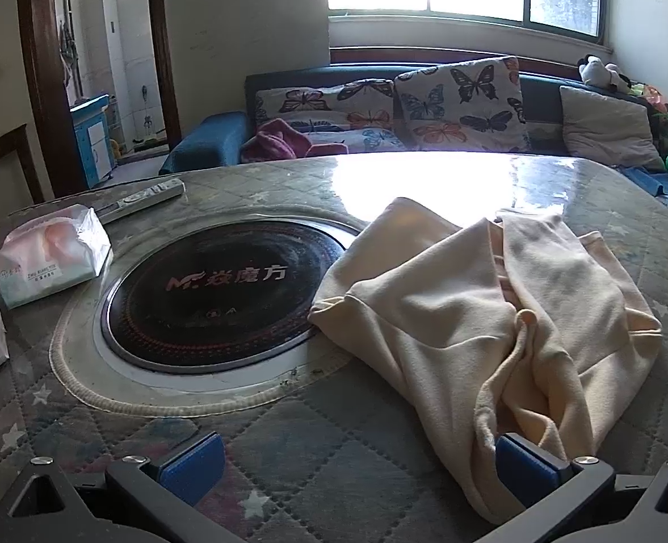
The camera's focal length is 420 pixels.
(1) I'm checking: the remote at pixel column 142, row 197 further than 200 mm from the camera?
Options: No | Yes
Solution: Yes
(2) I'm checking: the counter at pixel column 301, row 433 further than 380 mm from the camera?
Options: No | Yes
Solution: No
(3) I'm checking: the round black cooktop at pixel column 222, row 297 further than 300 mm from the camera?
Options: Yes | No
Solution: Yes
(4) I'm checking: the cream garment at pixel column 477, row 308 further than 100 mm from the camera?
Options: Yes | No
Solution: Yes
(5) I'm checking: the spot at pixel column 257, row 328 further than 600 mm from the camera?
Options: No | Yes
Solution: No
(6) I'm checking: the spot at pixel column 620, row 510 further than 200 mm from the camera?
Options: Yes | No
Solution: No
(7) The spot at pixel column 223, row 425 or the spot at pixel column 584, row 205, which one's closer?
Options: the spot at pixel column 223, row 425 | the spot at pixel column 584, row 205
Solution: the spot at pixel column 223, row 425
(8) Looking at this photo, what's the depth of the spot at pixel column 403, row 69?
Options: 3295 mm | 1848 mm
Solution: 1848 mm
